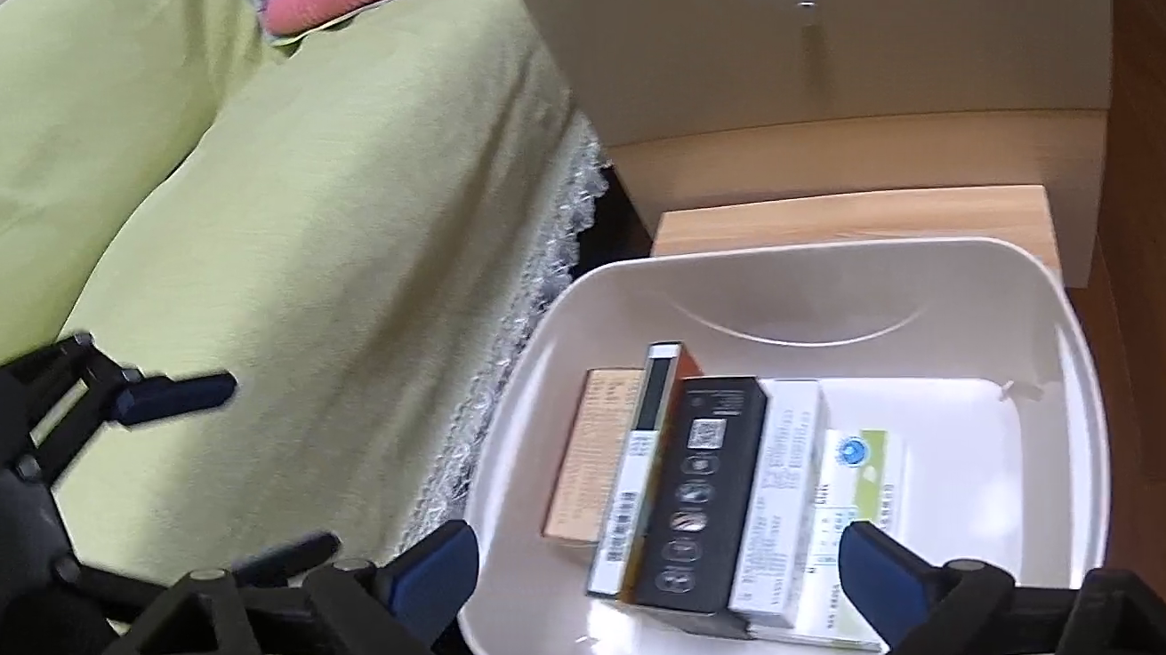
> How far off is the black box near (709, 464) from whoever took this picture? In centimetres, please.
Close to 32.2 cm.
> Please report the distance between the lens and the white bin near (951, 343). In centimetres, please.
It's roughly 34.8 cm from the lens.
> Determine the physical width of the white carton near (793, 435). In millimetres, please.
Around 30 mm, I'd say.
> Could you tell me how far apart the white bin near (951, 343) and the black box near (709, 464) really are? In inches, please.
That's roughly 6.1 in.
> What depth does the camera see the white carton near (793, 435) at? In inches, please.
Somewhere near 12.9 in.
